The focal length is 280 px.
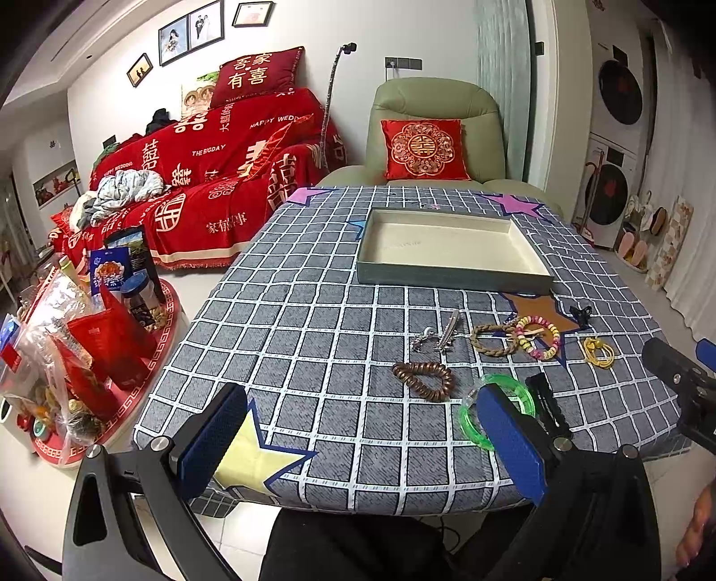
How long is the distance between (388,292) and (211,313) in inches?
9.61

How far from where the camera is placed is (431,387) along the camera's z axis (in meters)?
0.25

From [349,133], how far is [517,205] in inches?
58.08

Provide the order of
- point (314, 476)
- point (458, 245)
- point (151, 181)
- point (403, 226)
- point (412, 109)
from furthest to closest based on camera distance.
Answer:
point (151, 181), point (412, 109), point (403, 226), point (458, 245), point (314, 476)

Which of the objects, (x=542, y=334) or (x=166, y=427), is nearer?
(x=166, y=427)

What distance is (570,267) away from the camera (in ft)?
1.33

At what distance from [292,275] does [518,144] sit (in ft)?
5.00

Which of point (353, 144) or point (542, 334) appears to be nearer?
point (542, 334)

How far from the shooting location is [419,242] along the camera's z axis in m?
0.46

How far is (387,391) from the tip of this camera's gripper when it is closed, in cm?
13.2

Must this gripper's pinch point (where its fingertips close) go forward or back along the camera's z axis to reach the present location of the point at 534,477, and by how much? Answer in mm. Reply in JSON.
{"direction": "back", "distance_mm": 75}

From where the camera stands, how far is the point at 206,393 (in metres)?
0.25

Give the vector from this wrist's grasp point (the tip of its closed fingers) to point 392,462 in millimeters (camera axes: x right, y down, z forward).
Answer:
(26, 92, 67)

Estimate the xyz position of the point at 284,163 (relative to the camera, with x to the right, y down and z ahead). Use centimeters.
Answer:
(-32.8, -60.8, 103.1)

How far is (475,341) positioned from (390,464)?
0.16 m

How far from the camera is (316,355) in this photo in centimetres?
28.8

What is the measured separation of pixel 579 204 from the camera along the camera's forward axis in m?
1.29

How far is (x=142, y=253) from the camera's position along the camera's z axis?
0.59 m

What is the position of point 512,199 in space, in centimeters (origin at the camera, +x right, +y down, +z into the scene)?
(44.1, -31.2, 67.9)

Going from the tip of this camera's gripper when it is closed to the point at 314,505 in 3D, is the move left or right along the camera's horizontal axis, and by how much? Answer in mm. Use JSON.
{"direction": "left", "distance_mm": 38}

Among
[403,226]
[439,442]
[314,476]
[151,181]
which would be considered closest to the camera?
[314,476]

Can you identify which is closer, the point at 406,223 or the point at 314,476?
the point at 314,476

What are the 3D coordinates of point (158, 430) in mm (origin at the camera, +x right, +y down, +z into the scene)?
(-207, 127, 204)

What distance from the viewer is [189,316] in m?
1.17

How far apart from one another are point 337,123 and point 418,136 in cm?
80.1

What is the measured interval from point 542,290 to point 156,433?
0.52 metres

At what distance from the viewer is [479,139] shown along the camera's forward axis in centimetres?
117.9
